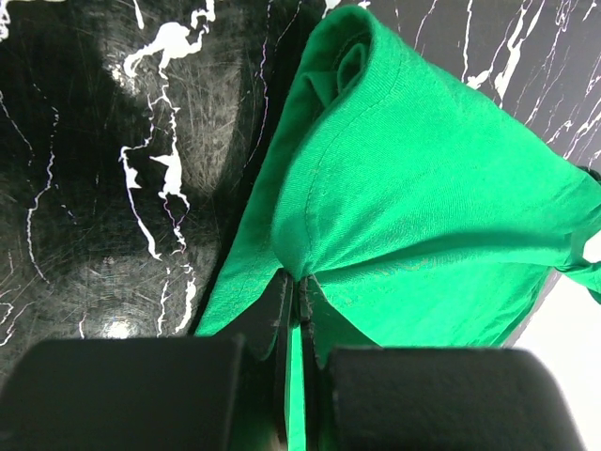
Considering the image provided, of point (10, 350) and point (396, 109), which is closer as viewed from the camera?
point (10, 350)

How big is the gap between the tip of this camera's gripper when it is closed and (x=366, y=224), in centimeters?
5.6

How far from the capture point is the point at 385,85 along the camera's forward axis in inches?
5.05

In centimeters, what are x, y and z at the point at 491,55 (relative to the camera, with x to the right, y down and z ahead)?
(10.0, -9.2, 19.2)

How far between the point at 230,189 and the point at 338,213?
0.054 m

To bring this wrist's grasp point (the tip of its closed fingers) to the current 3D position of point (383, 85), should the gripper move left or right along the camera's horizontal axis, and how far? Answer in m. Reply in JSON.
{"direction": "right", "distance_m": 0.031}

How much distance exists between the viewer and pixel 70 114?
0.093 m

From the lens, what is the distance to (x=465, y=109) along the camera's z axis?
0.185 metres

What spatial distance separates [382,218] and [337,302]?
60mm

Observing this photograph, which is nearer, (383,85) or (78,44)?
(78,44)

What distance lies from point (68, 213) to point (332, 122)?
88 mm

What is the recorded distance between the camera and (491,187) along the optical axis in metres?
0.270

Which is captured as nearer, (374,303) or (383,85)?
(383,85)

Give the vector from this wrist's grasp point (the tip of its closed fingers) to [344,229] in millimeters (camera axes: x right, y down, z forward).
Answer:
(22, -19, 27)

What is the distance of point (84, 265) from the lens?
0.116 m

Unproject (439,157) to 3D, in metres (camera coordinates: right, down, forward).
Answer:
(0.077, -0.040, 0.203)

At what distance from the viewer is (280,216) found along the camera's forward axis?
0.139m

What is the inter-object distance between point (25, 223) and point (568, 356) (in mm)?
971

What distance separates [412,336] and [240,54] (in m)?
0.303

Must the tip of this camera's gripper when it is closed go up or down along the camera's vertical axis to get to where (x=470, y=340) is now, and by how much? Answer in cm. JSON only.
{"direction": "down", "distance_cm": 13.4}

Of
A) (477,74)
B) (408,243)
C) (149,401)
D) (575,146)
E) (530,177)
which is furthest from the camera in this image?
(575,146)

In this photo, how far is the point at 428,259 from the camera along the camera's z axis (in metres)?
0.248

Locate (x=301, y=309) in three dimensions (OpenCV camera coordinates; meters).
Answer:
(0.000, 0.022, 0.099)

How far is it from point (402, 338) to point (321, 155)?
0.796ft

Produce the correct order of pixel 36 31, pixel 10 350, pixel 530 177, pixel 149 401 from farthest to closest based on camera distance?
1. pixel 530 177
2. pixel 10 350
3. pixel 36 31
4. pixel 149 401

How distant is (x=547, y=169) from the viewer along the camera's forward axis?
31.3 centimetres

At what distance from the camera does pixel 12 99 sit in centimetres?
8.5
